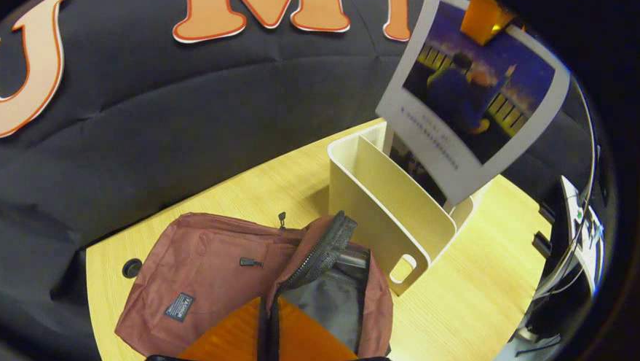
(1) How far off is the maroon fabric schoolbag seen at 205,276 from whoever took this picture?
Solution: Approximately 11.1 inches.
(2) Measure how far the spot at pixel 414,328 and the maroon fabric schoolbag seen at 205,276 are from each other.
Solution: About 13.7 inches apart.
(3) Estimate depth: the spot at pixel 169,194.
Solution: The camera is 16.6 inches from the spot at pixel 169,194.
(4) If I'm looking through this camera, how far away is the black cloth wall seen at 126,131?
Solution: 10.9 inches or so.
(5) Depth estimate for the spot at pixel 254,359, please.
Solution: I'd say 2.5 inches.
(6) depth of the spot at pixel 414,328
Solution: Close to 11.2 inches.
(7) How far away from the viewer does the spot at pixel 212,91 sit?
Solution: Maybe 13.7 inches.
